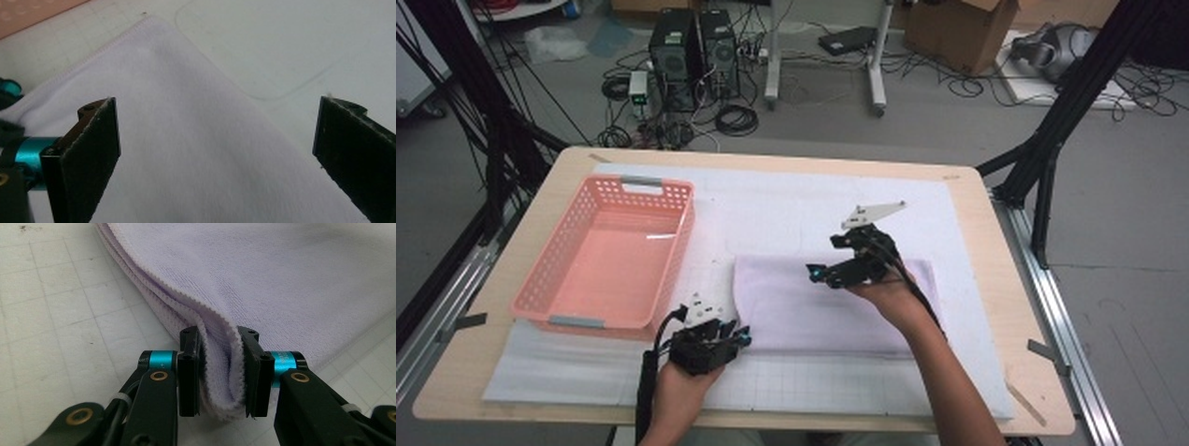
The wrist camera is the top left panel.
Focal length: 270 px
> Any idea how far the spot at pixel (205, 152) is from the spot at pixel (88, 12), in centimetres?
Approx. 20.3cm.
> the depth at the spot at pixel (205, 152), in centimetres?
Approx. 19.1cm.
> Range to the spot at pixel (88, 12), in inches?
Approx. 11.1in.
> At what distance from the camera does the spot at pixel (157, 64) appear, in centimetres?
Approx. 23.7cm.
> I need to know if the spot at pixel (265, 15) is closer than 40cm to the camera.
Yes.
